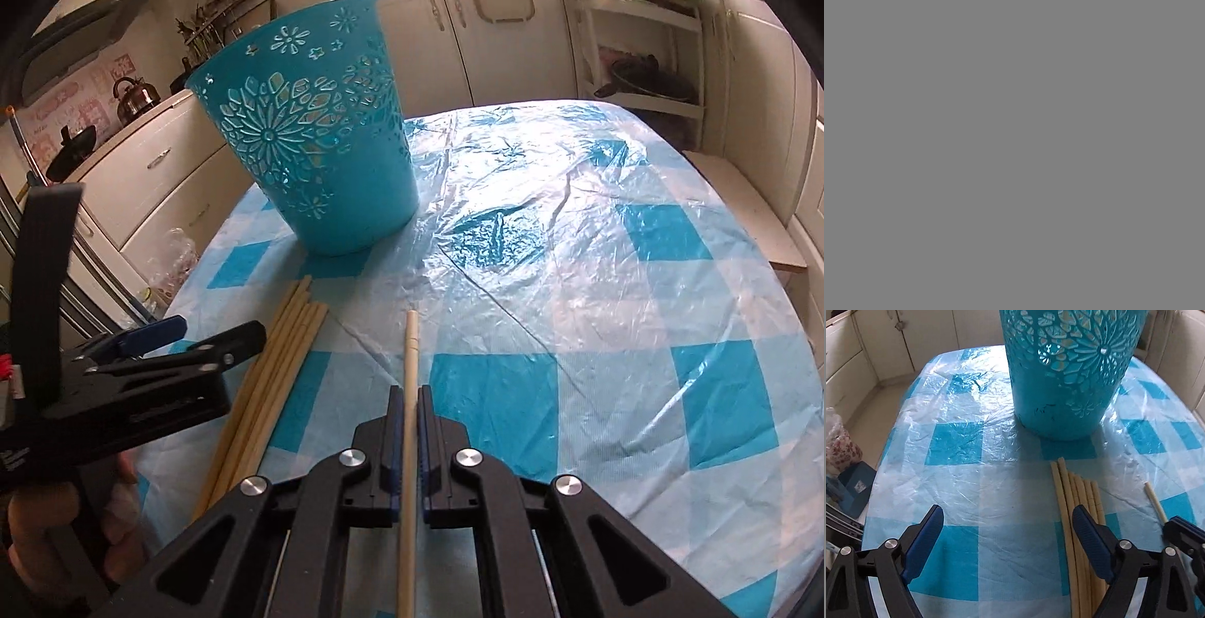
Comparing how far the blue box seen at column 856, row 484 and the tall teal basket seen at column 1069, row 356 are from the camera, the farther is the blue box.
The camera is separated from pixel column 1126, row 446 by 169 millimeters.
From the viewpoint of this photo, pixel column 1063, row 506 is 132 millimeters away.
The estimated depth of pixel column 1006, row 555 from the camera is 112 millimeters.
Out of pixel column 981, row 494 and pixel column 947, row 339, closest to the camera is pixel column 981, row 494.
